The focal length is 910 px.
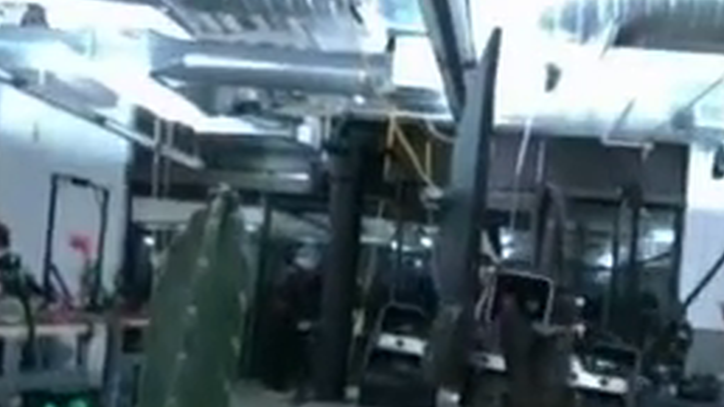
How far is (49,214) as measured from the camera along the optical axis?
535.1 cm

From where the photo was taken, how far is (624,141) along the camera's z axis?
5076 millimetres

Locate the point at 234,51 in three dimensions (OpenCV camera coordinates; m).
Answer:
(-0.722, -0.866, 5.515)

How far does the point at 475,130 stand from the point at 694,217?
4027mm

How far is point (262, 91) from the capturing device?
5.601m

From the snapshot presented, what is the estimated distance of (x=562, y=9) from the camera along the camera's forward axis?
4.537m

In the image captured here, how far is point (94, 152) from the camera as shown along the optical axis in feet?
18.228

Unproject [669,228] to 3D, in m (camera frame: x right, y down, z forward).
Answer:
(1.730, 0.139, 4.963)

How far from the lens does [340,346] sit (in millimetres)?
1333

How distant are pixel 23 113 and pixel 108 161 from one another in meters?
0.509

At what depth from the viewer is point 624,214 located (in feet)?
16.470

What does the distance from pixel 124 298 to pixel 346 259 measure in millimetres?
4251

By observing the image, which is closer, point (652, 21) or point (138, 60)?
point (652, 21)

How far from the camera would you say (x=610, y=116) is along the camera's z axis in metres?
5.033

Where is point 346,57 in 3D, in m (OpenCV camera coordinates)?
(-0.073, -0.836, 5.439)

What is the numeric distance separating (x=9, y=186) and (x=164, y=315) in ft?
16.450

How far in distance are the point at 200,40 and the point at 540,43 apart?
77.85 inches

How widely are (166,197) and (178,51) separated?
851mm

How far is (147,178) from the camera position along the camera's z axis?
5582 millimetres
